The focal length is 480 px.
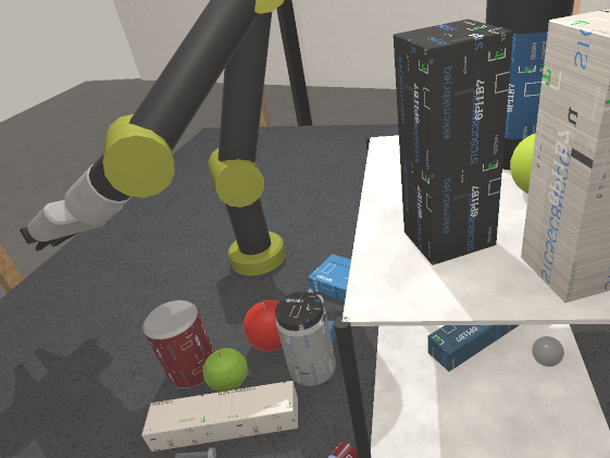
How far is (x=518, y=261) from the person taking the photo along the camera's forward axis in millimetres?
419

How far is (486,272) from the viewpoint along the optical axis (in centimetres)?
41.4

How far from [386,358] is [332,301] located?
159 millimetres

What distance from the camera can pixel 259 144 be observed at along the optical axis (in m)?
1.428

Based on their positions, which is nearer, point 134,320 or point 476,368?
point 476,368

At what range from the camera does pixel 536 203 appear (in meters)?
0.377

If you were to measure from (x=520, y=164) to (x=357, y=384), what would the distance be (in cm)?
27.8

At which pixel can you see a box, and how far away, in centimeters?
(451, 134), 37.0 centimeters

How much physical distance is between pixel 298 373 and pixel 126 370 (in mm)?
284

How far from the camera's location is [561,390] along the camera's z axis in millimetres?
574

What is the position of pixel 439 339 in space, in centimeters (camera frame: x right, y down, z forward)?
(18.5, 15.2, 63.3)

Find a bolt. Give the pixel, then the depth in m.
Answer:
(200, 455), 0.591 m

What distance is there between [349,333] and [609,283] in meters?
0.216

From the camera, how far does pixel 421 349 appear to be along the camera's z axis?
2.200 feet

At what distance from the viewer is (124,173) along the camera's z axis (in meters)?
0.602

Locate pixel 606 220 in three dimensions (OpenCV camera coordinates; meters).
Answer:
(0.219, -0.006, 0.328)

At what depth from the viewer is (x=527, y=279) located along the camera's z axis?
0.398 m
